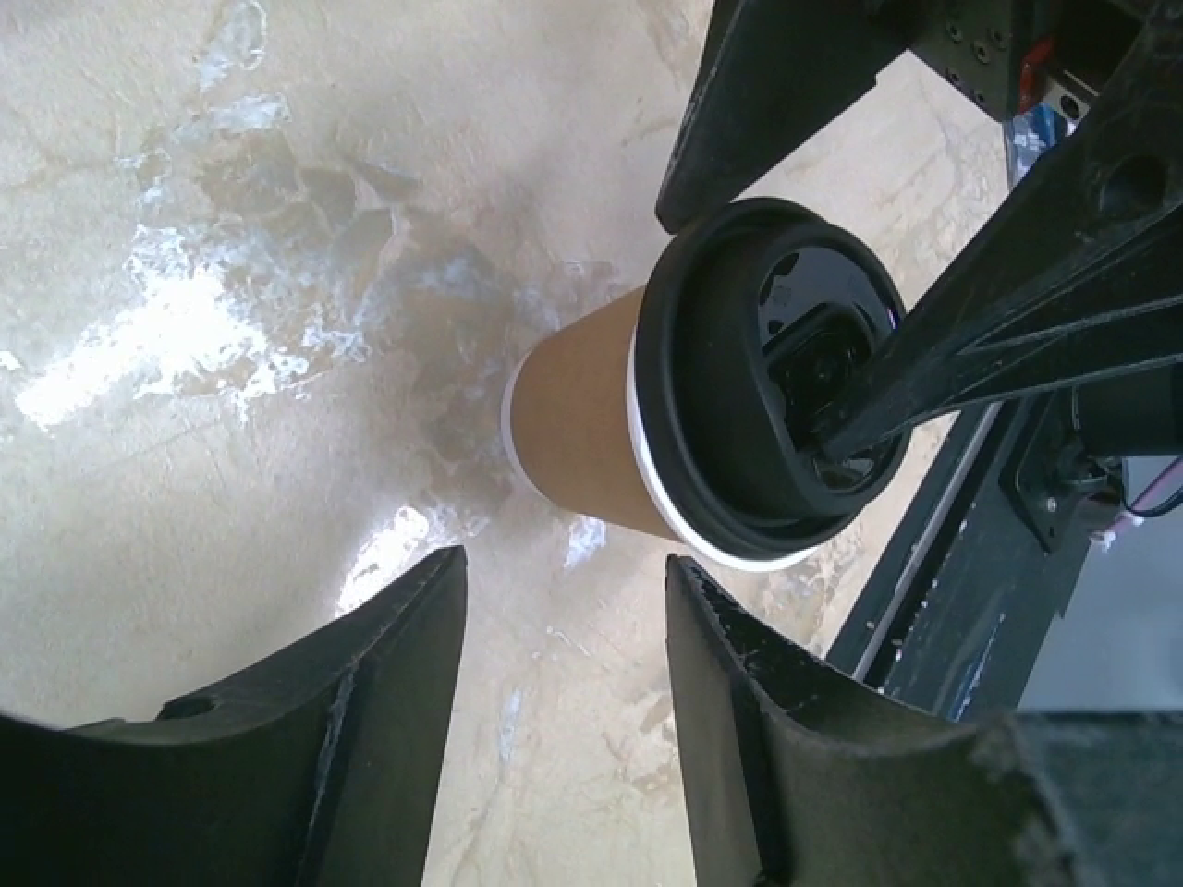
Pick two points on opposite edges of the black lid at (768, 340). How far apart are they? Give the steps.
Physical span ≈ 8.8 cm
Edges: (762, 198), (777, 554)
Span in pixels = sqrt((777 - 762)^2 + (554 - 198)^2) = 356 px
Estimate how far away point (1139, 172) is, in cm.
10.0
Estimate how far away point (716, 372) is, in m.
0.157
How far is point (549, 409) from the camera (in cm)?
21.0
